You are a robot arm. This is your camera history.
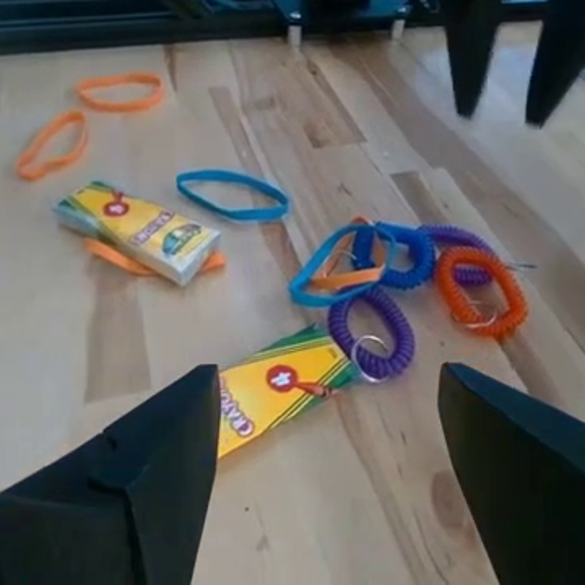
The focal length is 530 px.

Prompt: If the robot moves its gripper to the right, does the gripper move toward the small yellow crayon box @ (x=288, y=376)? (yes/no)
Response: No.

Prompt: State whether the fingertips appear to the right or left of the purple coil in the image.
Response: Left.

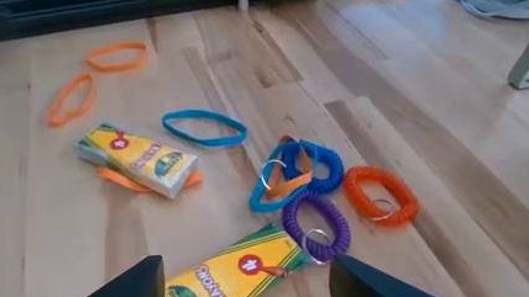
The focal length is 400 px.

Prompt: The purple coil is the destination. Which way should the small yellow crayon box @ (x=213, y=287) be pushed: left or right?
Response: Right.

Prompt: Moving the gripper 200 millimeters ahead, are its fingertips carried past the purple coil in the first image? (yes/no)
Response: Yes.

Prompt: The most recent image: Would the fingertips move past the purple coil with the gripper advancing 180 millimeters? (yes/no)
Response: Yes.

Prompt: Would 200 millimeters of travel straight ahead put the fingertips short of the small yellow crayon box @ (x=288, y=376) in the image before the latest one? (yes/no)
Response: No.

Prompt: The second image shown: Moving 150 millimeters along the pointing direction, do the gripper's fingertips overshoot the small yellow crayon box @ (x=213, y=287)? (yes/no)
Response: Yes.

